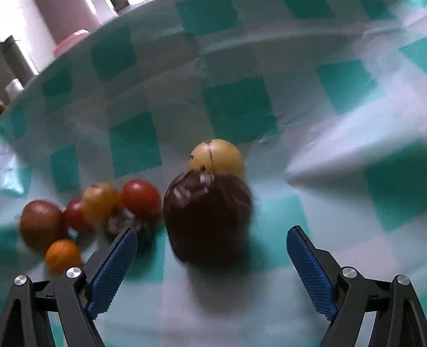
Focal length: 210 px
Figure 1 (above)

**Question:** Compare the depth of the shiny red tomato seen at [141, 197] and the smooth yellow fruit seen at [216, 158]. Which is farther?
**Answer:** The shiny red tomato.

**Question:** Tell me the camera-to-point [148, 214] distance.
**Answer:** 6.8 in.

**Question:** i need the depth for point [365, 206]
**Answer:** 5.0 in.

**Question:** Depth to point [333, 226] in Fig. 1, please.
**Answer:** 5.2 in.

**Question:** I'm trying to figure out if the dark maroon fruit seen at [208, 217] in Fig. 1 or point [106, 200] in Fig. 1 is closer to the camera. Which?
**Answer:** The dark maroon fruit seen at [208, 217] in Fig. 1.

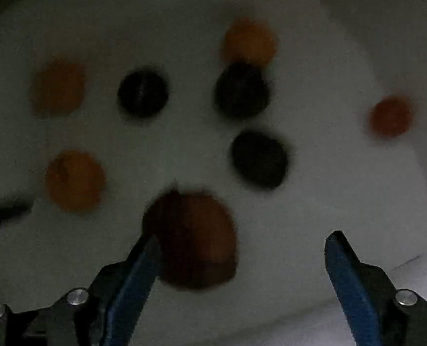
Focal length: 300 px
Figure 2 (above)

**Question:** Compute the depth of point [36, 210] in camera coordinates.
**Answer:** 8.7 in.

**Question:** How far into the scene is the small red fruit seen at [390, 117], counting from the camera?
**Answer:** 7.5 in.

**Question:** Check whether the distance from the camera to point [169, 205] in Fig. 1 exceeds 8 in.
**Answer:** No.

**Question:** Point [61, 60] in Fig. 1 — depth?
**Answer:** 7.8 in.

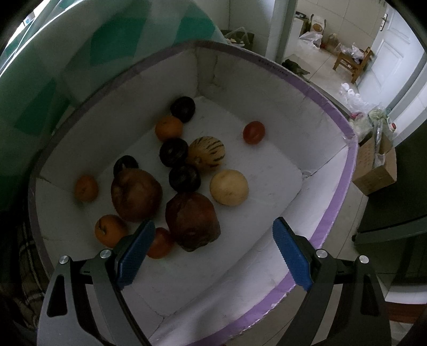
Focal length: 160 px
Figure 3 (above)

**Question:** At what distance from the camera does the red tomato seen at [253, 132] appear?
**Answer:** 8.6 in.

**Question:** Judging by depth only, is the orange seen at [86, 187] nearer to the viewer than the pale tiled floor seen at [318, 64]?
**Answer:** Yes.

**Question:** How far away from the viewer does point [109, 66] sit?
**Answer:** 5.0 in.

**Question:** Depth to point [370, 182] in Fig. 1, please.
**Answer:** 5.0 in.

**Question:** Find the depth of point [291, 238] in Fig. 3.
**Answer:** 3.2 in.

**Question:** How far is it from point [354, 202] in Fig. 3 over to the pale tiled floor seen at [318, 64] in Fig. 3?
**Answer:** 55.1 in.

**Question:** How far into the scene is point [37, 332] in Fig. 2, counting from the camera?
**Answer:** 2.5 in.

